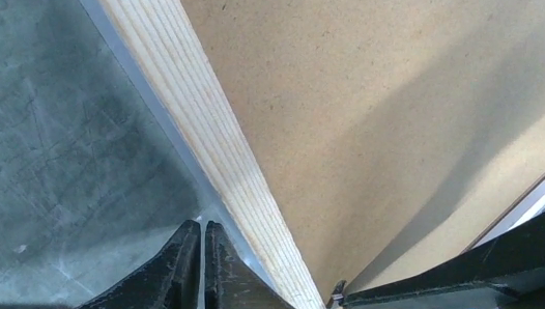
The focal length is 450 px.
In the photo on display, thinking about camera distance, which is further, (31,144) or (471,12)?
(471,12)

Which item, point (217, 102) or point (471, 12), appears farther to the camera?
point (471, 12)

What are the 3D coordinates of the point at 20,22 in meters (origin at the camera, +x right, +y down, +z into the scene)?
(-0.056, -0.029, 0.094)

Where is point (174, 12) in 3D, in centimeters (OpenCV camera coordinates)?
(-2.3, -3.3, 10.6)

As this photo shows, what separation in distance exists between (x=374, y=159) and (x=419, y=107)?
0.090 feet

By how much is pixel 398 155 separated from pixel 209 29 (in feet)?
0.37

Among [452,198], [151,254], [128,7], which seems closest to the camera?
[128,7]

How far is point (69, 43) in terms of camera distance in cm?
10.3

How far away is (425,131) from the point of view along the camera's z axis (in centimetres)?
20.2

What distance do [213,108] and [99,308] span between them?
0.215 ft

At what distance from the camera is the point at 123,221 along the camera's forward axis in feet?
0.45

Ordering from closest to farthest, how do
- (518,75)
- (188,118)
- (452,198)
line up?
1. (188,118)
2. (518,75)
3. (452,198)

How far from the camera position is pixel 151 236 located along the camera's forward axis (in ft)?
0.48

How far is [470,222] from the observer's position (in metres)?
0.29

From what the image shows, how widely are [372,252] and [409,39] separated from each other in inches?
4.28

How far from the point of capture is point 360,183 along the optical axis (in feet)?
0.63

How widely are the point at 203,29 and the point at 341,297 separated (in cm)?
16.5

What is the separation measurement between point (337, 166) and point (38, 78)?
111 mm

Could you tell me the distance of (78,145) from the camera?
11.5 cm

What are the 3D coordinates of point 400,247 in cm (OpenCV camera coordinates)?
(6.7, 4.9, 24.4)

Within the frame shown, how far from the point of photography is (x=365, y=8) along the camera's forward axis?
0.479ft

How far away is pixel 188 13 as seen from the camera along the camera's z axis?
0.362 feet
